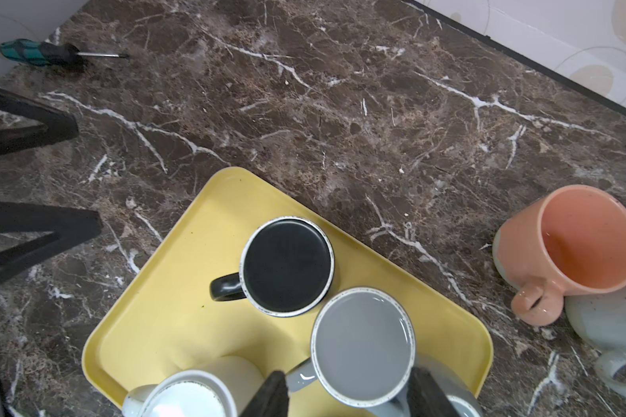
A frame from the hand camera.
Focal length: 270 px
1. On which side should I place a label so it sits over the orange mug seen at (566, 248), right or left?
right
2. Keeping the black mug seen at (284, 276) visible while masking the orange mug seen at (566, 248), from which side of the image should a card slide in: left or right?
right
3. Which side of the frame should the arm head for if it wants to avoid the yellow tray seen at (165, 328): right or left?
right
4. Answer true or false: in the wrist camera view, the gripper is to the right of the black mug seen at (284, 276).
true
